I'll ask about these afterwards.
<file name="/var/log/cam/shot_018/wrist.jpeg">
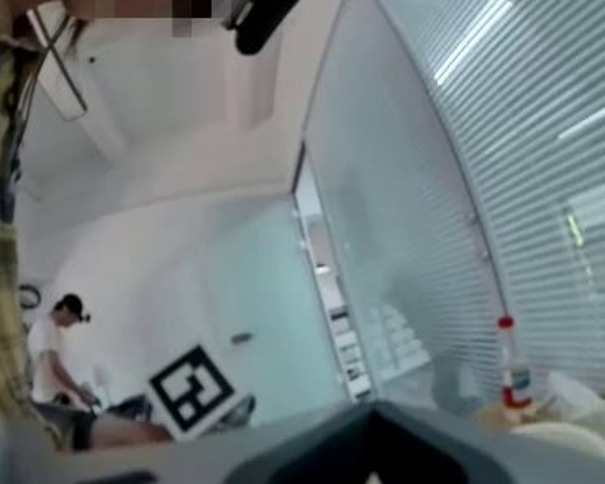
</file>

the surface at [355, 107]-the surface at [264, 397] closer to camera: the surface at [355, 107]
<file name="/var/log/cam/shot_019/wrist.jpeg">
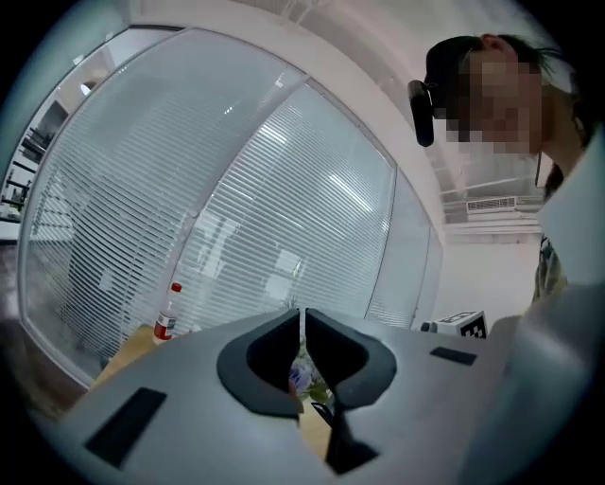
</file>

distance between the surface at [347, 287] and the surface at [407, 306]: 1.0 meters
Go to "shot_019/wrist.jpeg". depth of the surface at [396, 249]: 1.0 meters
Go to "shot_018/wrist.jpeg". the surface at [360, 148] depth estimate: 1.1 meters
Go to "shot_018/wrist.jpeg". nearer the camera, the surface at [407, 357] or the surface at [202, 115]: the surface at [407, 357]
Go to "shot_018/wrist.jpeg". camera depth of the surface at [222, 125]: 3.1 meters
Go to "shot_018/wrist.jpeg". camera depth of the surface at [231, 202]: 2.7 meters
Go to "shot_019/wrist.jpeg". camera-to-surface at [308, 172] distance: 0.7 meters
